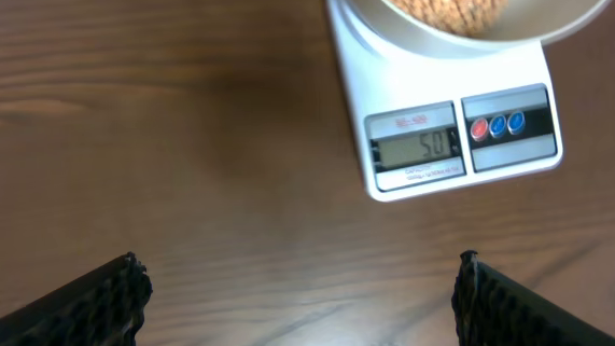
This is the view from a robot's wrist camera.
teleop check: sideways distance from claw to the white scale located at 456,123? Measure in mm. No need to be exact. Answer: right: 110 mm
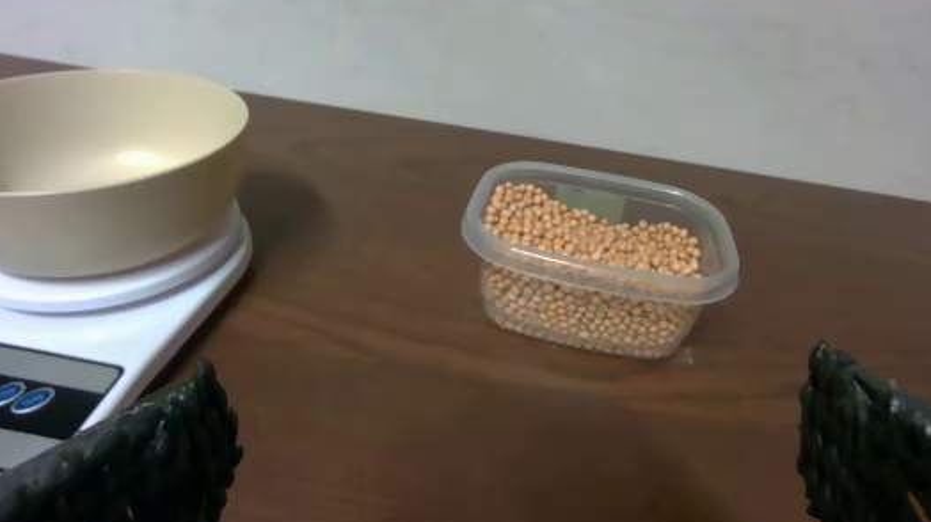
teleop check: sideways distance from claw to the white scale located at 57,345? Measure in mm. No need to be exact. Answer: left: 219 mm
